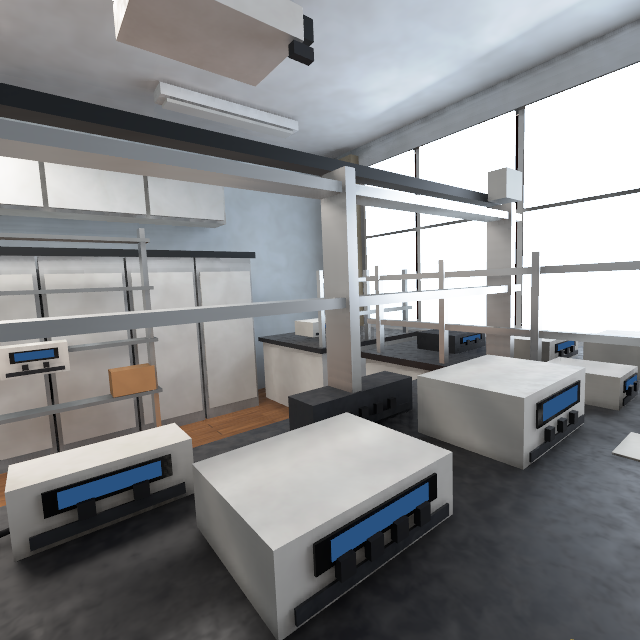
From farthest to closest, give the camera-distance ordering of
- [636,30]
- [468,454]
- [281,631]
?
1. [636,30]
2. [468,454]
3. [281,631]

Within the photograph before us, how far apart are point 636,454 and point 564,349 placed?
1418mm

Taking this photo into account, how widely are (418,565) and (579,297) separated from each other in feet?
10.901

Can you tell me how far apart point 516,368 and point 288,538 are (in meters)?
1.156

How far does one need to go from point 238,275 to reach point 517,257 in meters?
2.928

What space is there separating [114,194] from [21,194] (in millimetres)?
695

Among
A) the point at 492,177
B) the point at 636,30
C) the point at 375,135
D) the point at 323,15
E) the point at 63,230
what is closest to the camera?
the point at 492,177

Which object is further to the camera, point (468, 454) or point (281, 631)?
point (468, 454)

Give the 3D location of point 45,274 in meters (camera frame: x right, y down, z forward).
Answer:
(-2.290, -0.380, 3.047)

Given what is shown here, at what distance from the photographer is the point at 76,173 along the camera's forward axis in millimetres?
3259

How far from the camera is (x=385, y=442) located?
949 mm

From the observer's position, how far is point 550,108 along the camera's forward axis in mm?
3266

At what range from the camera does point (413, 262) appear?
4591 mm

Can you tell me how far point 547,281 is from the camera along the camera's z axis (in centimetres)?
341.5

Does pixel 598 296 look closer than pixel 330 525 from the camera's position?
No

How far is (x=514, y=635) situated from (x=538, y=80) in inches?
163.16

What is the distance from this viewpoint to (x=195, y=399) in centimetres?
388.5

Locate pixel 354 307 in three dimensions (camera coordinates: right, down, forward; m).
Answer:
(0.132, -0.048, 1.397)

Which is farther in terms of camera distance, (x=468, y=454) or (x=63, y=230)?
(x=63, y=230)

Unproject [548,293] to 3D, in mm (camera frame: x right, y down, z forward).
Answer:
(2139, -248, 3418)

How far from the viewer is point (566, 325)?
332.7cm

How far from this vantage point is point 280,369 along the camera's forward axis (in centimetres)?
416.6

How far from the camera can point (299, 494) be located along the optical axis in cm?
73.0
